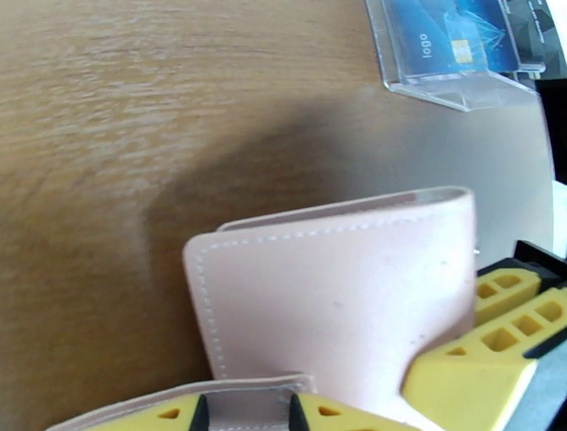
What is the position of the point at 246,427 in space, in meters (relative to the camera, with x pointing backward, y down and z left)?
(-0.088, 0.060, 0.009)

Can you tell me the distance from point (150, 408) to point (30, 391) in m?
0.033

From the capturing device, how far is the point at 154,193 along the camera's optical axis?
0.282ft

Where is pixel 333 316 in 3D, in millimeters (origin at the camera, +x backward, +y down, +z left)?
(-86, 25, -13)

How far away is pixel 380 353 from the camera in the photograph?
8.9 centimetres

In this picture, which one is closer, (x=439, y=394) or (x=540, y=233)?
(x=439, y=394)

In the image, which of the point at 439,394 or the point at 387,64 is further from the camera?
the point at 387,64

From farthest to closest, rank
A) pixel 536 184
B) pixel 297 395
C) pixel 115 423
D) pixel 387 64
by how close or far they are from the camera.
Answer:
pixel 536 184, pixel 387 64, pixel 297 395, pixel 115 423

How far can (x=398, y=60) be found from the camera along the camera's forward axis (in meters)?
0.140

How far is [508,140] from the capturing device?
9.89 inches

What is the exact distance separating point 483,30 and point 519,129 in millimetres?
217

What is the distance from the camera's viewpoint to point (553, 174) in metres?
0.453

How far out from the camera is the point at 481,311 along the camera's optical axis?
108 mm

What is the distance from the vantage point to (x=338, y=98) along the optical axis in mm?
123

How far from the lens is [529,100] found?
6.13 inches

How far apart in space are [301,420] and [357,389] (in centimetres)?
2.3

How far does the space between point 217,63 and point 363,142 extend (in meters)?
0.063

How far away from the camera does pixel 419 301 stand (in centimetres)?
8.8

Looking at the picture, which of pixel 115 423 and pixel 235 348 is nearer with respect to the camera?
pixel 115 423

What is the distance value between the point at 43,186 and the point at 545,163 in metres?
0.513

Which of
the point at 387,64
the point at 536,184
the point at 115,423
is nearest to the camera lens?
the point at 115,423

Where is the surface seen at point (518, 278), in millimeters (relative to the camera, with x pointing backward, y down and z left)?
(-119, 25, -97)

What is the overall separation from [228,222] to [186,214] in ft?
0.042
